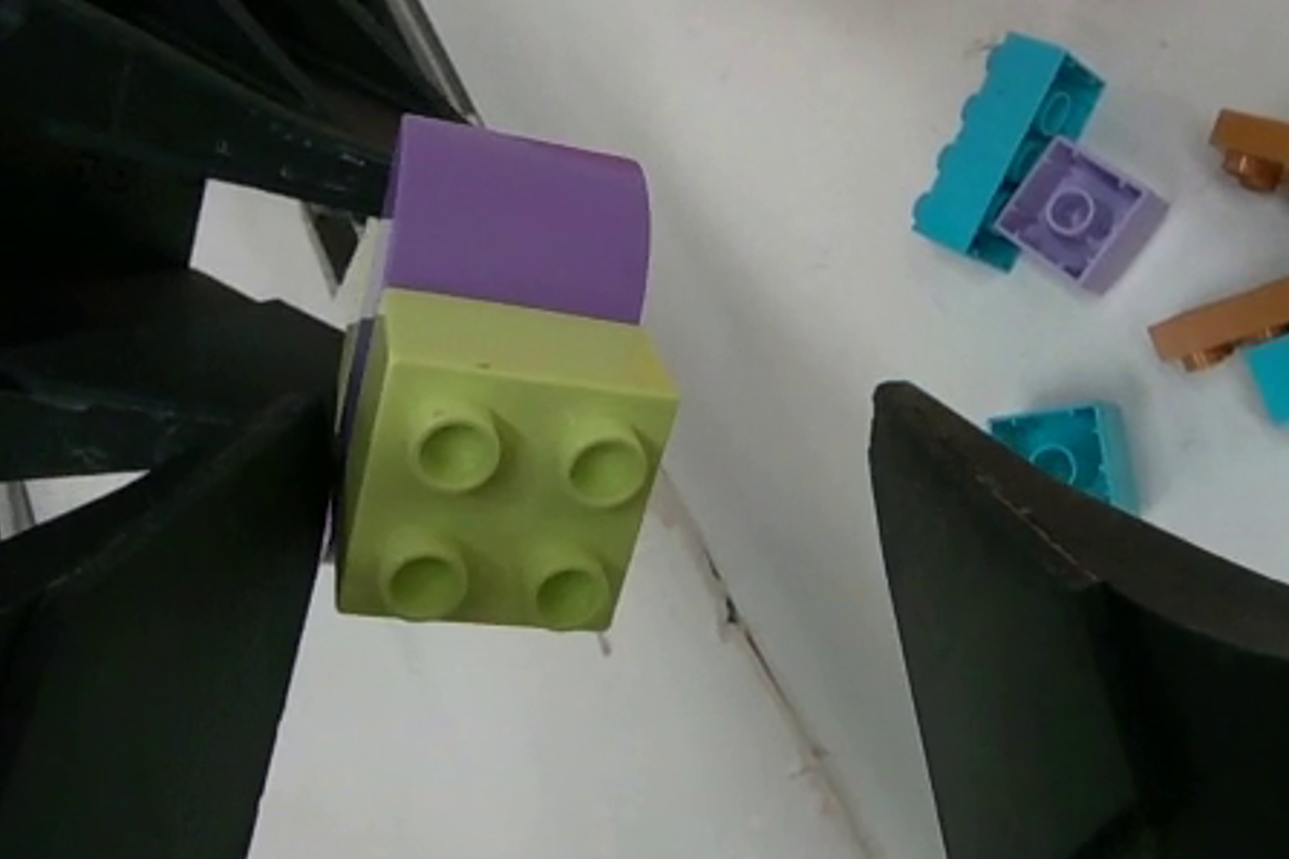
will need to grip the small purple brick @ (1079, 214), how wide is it Approx. 3.6cm
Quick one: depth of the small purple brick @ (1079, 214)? Approx. 31.8cm
